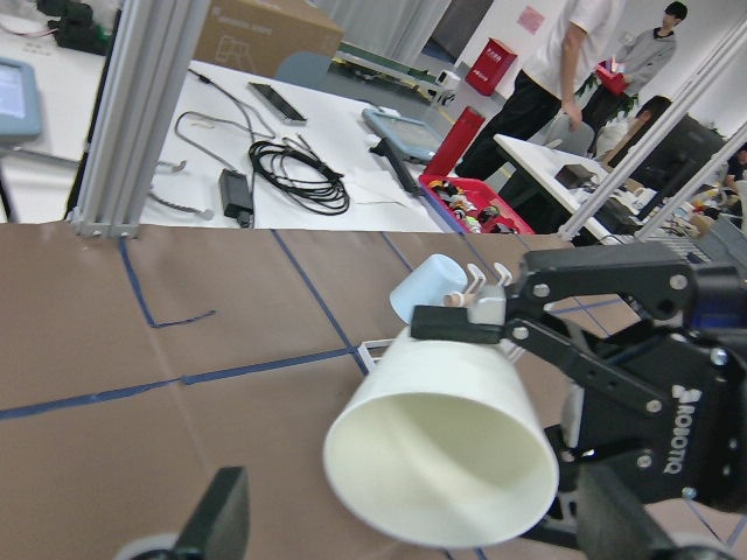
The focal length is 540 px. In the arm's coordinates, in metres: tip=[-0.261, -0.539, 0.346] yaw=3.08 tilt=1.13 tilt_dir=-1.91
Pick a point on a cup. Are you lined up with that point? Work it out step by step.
Cup: at (439, 455)
Where the gripper would land if it went straight down: below the image
Gap right in the image ≈ 0.043 m
Gap up in the image ≈ 0.051 m
Image right, in the arm's axes = (cos(yaw), sin(yaw)) = (cos(3.08), sin(3.08)) = (-0.998, 0.062)
Image up, in the arm's axes = (-sin(yaw), cos(yaw)) = (-0.062, -0.998)
Move = gap right × image right + gap up × image up = 0.043 × (-0.998, 0.062) + 0.051 × (-0.062, -0.998) = (-0.046, -0.048) m
Goal = tip + move = (-0.261, -0.539) + (-0.046, -0.048) = (-0.307, -0.587) m
Distance to move = √((-0.046)² + (-0.048)²) = 0.066 m
Lined up (within 0.02 m)? 0.066 ≥ 0.02, so no
